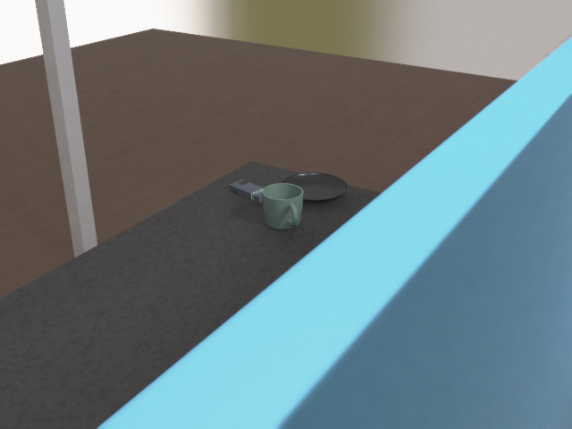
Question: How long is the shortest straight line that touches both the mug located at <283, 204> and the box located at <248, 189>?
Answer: Approximately 5.3 cm

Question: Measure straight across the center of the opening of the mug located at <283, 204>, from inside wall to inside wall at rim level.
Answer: Approximately 6.7 cm

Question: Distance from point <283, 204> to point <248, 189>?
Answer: Approximately 16.7 cm

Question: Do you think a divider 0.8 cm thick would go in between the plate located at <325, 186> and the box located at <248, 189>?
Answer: Yes

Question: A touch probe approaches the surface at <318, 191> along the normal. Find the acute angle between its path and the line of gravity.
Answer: Approximately 0°

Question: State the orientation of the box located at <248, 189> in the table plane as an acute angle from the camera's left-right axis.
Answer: Approximately 44°

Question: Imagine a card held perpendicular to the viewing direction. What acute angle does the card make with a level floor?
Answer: Approximately 64°

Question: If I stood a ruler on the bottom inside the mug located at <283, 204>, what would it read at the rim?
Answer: Approximately 5.3 cm

